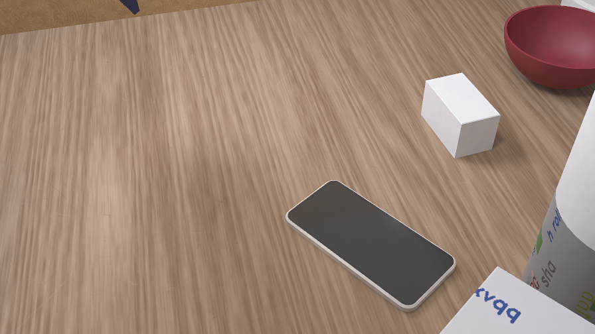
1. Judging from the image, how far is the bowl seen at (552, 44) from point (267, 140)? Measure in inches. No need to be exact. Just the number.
15
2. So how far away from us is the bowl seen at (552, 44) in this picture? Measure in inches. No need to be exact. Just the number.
29
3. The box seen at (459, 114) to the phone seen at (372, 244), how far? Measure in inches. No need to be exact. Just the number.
6
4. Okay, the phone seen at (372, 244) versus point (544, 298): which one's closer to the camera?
point (544, 298)
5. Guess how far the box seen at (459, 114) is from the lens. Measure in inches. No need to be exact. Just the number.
23
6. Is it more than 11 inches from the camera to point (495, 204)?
yes
